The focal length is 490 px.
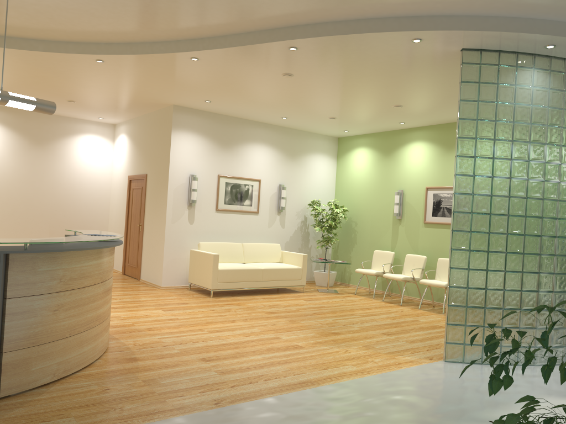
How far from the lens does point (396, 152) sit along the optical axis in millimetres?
9957

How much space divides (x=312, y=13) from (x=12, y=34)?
12.6 feet

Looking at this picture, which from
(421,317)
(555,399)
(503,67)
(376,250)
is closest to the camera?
(555,399)

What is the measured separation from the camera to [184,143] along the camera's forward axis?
9.02m

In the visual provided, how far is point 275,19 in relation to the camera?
5.14m

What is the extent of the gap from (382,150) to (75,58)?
6169 mm

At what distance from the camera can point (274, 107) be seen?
28.4 ft

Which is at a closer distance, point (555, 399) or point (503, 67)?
point (555, 399)

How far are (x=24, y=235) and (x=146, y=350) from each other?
6.81m

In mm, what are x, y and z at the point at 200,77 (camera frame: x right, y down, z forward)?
(-1165, -1918, 6956)

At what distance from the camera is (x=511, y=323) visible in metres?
5.23

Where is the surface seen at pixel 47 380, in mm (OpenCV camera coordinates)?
(-1845, 1320, 3846)

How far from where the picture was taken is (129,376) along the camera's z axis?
4.18 meters

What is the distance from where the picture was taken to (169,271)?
29.3 ft

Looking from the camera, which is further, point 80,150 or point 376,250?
point 80,150

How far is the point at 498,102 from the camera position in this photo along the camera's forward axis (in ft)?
17.2

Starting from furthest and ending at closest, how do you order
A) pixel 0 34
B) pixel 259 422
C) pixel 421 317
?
1. pixel 421 317
2. pixel 0 34
3. pixel 259 422

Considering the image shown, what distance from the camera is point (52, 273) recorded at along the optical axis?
3.83 meters

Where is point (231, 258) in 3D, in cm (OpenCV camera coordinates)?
(-96, 88, 922)

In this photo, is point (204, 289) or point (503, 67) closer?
point (503, 67)

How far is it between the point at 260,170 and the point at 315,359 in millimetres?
5616

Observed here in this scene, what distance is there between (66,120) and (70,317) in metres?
7.93

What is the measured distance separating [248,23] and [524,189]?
347cm
